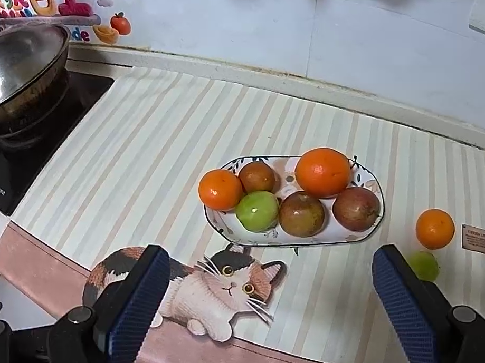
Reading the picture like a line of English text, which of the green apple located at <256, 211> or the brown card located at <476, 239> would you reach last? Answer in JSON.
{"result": "the brown card"}
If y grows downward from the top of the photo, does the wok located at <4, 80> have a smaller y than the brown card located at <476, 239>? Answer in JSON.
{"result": "yes"}
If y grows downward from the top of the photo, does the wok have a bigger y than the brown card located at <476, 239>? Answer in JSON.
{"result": "no"}
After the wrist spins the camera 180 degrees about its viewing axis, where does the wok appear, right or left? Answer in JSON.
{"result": "right"}
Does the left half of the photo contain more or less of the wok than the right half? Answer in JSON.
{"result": "more"}
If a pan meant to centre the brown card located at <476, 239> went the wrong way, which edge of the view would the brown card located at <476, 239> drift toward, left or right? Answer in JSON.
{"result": "right"}
